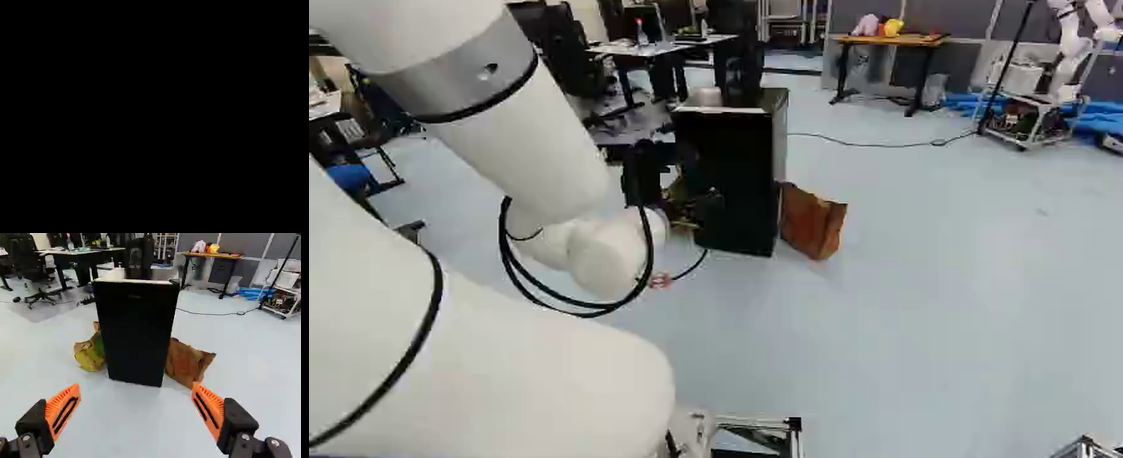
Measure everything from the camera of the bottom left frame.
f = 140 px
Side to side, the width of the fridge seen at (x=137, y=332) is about 436 mm.
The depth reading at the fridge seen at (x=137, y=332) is 874 mm.
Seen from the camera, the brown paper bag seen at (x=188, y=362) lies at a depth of 1133 mm.
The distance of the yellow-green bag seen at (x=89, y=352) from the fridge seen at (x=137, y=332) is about 562 mm.
